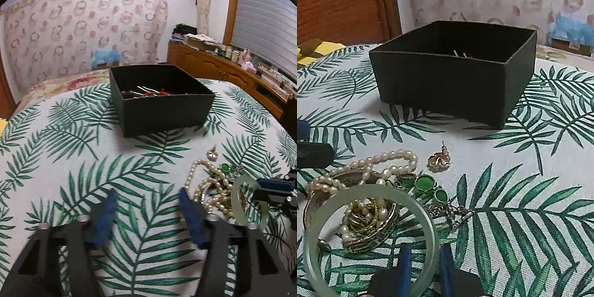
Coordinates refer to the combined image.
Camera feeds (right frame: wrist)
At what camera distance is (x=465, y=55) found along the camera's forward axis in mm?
304

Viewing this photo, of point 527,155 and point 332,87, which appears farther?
point 332,87

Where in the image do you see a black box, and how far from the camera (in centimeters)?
(448,91), 20.8 centimeters

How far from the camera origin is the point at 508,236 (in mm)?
131

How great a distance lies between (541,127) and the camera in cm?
20.6

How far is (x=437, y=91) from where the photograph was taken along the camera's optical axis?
21.4 centimetres

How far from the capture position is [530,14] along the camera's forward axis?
1.788m

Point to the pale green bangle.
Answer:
(371, 246)

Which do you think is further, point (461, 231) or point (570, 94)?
point (570, 94)

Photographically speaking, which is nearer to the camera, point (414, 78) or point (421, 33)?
point (414, 78)

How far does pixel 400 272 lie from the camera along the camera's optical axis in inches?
3.55

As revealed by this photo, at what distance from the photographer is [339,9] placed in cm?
99.1

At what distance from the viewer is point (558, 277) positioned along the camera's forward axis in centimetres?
10.9

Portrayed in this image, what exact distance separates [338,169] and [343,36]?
111.4cm

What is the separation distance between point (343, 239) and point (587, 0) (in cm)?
215.6

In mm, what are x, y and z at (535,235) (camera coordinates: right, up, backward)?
(50, -46, -130)

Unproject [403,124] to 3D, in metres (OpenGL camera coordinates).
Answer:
(-0.036, 0.021, -0.221)

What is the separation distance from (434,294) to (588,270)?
8.2 centimetres
